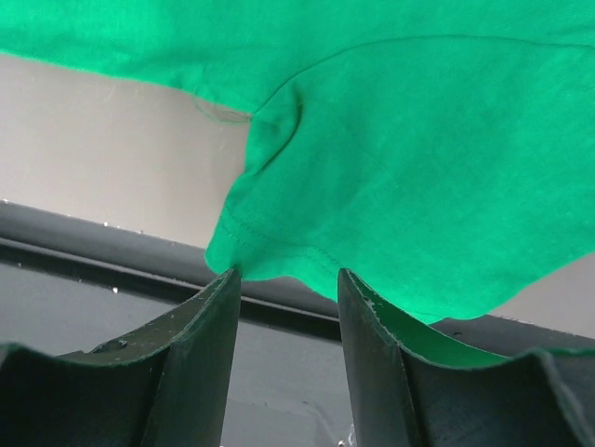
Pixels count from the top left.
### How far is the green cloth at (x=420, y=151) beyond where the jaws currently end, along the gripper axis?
About 4.0 centimeters, forward only.

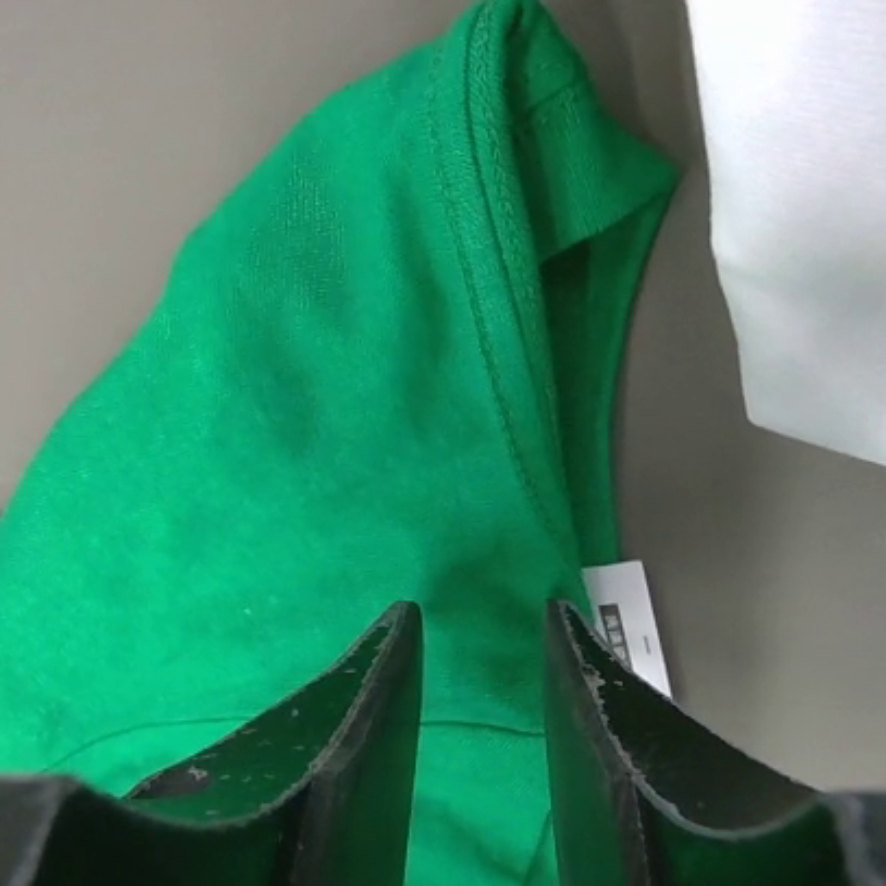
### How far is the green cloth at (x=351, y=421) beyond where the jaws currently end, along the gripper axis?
About 2.2 centimeters, forward only.

